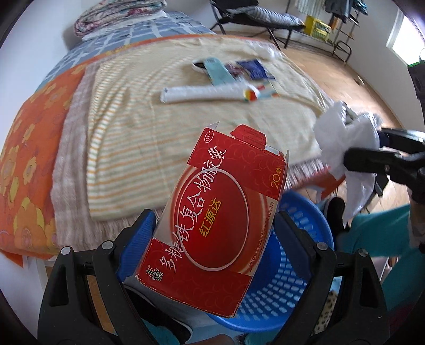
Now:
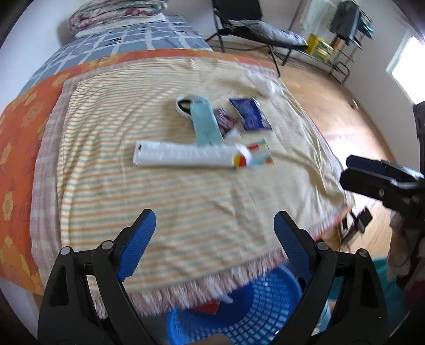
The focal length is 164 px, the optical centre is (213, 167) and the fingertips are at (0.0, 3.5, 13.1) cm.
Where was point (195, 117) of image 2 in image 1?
[209, 70]
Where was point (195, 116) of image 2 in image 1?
[209, 69]
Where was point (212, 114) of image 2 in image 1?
[223, 67]
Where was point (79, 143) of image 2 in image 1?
[110, 98]
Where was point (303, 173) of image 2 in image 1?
[309, 111]
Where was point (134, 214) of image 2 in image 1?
[162, 134]
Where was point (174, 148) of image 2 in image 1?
[195, 88]
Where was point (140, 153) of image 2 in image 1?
[166, 94]
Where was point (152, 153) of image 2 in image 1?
[177, 92]
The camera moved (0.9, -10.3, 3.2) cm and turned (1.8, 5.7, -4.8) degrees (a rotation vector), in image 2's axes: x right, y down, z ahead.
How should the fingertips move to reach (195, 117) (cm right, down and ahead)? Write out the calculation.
Match in image 1: (209, 70)
Lens distortion: too large to triangulate
Estimated depth ≈ 25.1 cm
Right of the camera ≈ -2.8 cm
Down from the camera ≈ -7.9 cm
Offset = (right, down, depth) - fingertips = (-2.8, -7.9, 25.1) - (0.0, 3.5, 13.1) = (-2.8, -11.4, 12.0) cm
If I closed now, would that point be between the fingertips? no
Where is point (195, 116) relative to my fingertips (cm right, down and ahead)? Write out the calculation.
Match in image 1: (209, 69)
Lens distortion: too large to triangulate
Estimated depth ≈ 25.2 cm
Right of the camera ≈ -2.8 cm
Down from the camera ≈ -8.2 cm
Offset = (right, down, depth) - fingertips = (-2.8, -8.2, 25.2) - (0.0, 3.5, 13.1) = (-2.8, -11.7, 12.1) cm
If I closed now, would that point be between the fingertips? no
